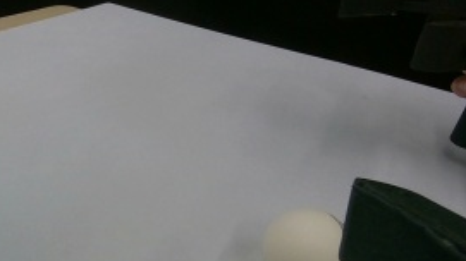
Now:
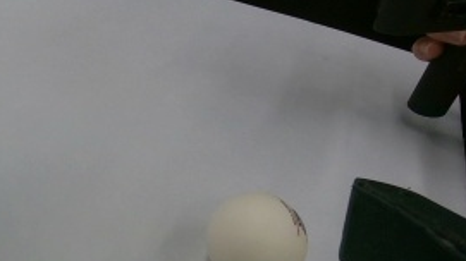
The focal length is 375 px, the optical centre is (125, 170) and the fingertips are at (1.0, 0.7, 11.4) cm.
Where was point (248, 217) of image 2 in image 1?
[302, 227]
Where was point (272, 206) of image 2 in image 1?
[323, 219]
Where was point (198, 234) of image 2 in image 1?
[254, 246]
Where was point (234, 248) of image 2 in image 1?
[290, 253]
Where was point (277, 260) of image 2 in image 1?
out of view
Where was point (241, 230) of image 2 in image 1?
[296, 238]
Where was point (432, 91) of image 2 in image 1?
out of view
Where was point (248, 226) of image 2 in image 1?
[302, 235]
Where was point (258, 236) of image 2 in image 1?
[312, 242]
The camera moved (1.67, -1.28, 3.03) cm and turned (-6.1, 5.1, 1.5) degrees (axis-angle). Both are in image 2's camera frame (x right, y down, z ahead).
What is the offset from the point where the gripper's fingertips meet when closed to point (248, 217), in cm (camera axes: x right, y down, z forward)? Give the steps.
In image 1: (302, 227)
Lens distortion: small
Without the rotation = (302, 227) rotated by (6.1, -5.1, -1.5) degrees = (262, 181)
Parallax in y = 181 - 217 = -36 px
Pixels from centre = 181 - 170 = 11 px
Depth = (focal length * move down - pixels from centre * move ahead) / parallax = (375 * (-1.28) - 11 * 3.03) / (-36) = (-480 - 33.33) / (-36) = -513.33 / (-36) = 14.3 cm
Right of the camera = (x - centre x) * depth / focal length = (248 - 125) * 14.3 / 375 = 4.7 cm
Down from the camera = (y - centre y) * depth / focal length = (217 - 170) * 14.3 / 375 = 1.8 cm
From the fingertips = (right, down, depth) - fingertips = (4.7, 1.8, 14.3) - (1.0, 0.7, 11.4) = (3.7, 1.1, 2.9) cm
Between the fingers? no
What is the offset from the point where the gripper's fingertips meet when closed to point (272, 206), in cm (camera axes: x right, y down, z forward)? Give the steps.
In image 1: (323, 219)
Lens distortion: small
Without the rotation = (323, 219) rotated by (6.1, -5.1, -1.5) degrees = (282, 173)
Parallax in y = 173 - 206 = -33 px
Pixels from centre = 173 - 170 = 3 px
Depth = (focal length * move down - pixels from centre * move ahead) / parallax = (375 * (-1.28) - 3 * 3.03) / (-33) = (-480 - 9.09) / (-33) = -489.09 / (-33) = 14.8 cm
Right of the camera = (x - centre x) * depth / focal length = (272 - 125) * 14.8 / 375 = 5.8 cm
Down from the camera = (y - centre y) * depth / focal length = (206 - 170) * 14.8 / 375 = 1.4 cm
From the fingertips = (right, down, depth) - fingertips = (5.8, 1.4, 14.8) - (1.0, 0.7, 11.4) = (4.8, 0.7, 3.4) cm
Between the fingers? no
